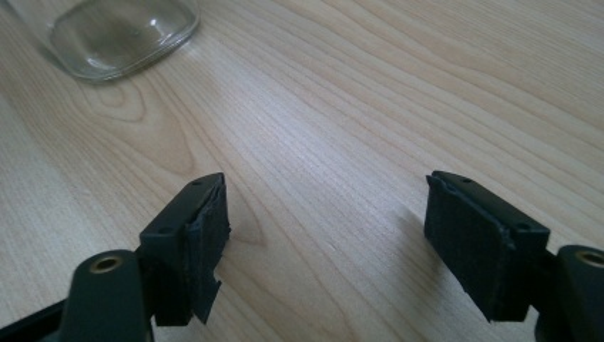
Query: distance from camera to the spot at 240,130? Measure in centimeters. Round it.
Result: 13 centimeters
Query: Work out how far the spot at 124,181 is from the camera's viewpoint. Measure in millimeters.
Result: 117 millimeters
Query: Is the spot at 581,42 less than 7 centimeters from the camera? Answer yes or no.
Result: no
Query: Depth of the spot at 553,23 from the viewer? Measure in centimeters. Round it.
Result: 16 centimeters
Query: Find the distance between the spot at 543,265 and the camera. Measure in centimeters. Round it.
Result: 6 centimeters
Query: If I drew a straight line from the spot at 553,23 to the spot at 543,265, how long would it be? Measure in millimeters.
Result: 163 millimeters
